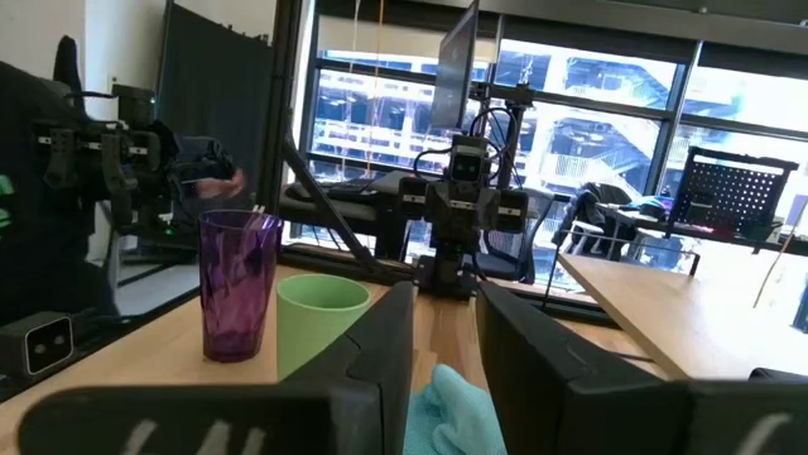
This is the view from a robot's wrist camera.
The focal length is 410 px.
### Camera's-eye view: which sideways move, left or right, would carry the gripper clear of the purple tumbler?
right

### Suppose the purple tumbler and a cup placed at the exact middle of the image trade positions. Which way does the purple tumbler travel, left or right?
right

